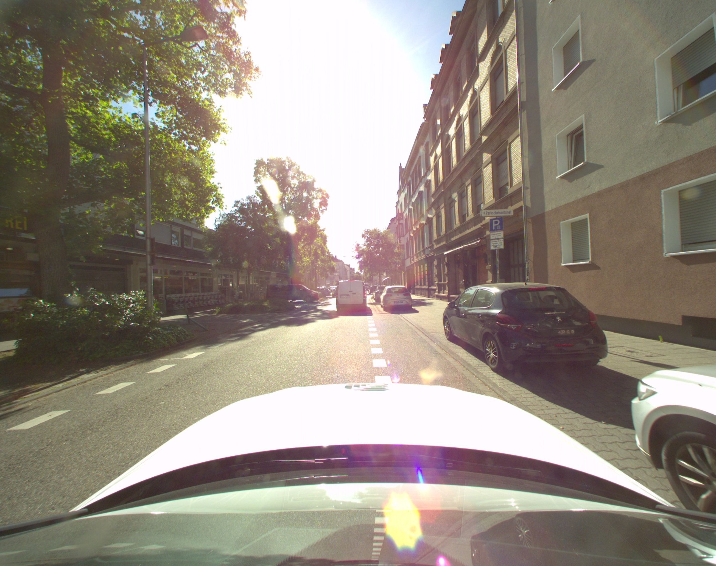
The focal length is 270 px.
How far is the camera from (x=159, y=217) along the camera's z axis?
1093 cm

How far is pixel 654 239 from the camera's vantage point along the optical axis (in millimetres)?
5924

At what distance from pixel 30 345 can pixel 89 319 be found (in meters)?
1.06

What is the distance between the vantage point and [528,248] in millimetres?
10242

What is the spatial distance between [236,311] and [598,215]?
17918 mm

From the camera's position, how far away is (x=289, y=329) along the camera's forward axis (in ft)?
31.1

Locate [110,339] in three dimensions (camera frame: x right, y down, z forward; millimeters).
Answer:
(-6255, 1417, 6629)

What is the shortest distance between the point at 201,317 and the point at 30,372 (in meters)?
9.56

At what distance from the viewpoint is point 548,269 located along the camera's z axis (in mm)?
9279

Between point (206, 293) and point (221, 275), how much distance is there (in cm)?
353

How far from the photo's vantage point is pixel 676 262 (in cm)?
553

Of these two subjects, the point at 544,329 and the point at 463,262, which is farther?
the point at 463,262

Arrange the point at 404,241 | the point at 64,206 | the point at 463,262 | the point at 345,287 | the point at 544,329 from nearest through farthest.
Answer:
the point at 544,329 < the point at 64,206 < the point at 345,287 < the point at 463,262 < the point at 404,241

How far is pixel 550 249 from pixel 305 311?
13371 millimetres

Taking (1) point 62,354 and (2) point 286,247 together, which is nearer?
(1) point 62,354

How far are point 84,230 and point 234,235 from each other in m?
9.92

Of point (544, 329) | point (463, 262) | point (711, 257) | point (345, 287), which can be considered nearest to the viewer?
point (544, 329)

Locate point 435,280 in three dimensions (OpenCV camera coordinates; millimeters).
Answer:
(6667, -98, 24725)

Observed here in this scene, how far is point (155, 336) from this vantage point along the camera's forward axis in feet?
22.9

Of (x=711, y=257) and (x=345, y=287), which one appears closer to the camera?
(x=711, y=257)

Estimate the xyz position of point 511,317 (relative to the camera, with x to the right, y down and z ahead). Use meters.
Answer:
(2.40, 0.58, 4.34)

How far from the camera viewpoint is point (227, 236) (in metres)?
17.0

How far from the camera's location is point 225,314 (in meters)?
16.6
